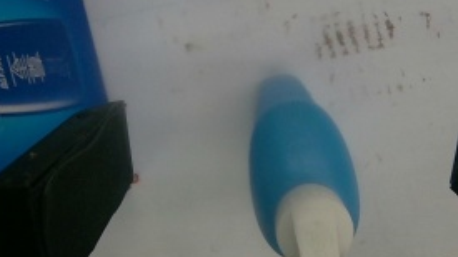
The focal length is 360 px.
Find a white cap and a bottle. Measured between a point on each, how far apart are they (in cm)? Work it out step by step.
White cap: at (313, 219), depth ≈ 14.5 cm
Bottle: at (303, 176), depth ≈ 16.4 cm
Difference in the image plane ≈ 1.3 cm
Depth difference = 16.4 − 14.5 = 1.9 cm
Straight-line distance = √(difference in the image plane² + depth difference²) = √(1.3² + 1.9²) = 2.3 cm
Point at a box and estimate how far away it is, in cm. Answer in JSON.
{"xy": [2, 75], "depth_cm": 20.3}
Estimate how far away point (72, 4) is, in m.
0.30
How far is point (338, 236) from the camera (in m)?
0.15
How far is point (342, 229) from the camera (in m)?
0.15
